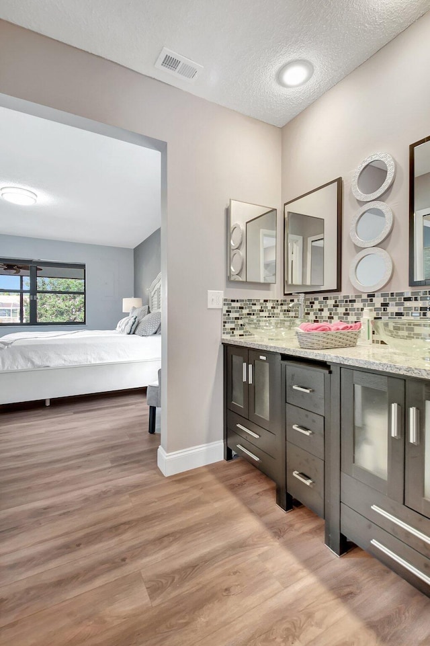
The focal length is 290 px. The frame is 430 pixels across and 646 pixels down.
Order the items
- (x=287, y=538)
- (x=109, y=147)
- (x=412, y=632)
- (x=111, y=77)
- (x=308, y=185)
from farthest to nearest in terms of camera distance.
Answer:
(x=109, y=147) > (x=308, y=185) > (x=111, y=77) > (x=287, y=538) > (x=412, y=632)

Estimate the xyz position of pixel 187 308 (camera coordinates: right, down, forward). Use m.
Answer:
(-0.19, -0.09, 1.94)

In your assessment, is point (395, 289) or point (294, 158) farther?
point (294, 158)

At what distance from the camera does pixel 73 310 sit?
6.42 metres

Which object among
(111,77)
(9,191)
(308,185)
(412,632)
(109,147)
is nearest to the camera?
(412,632)

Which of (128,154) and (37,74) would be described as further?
(128,154)

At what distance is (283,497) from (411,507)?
0.69 meters

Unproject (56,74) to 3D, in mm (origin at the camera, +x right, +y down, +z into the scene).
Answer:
(-848, -1327, 1550)

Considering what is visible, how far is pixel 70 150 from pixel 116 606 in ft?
11.2

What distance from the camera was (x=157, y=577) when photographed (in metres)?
1.15

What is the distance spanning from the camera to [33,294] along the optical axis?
6125mm

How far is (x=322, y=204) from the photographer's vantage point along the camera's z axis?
76.7 inches

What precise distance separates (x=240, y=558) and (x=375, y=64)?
8.59ft

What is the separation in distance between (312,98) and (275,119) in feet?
0.99

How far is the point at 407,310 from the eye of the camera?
4.90 ft

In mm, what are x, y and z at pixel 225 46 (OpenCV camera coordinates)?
(57, -1517, 1591)

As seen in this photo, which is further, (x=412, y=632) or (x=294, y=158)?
(x=294, y=158)

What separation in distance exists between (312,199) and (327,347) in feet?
3.76

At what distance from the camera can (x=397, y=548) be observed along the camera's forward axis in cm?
103

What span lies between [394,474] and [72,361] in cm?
341

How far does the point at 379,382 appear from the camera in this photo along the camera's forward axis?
1.07 metres

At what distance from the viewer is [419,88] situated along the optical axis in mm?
1447

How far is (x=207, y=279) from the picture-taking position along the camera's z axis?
6.61ft
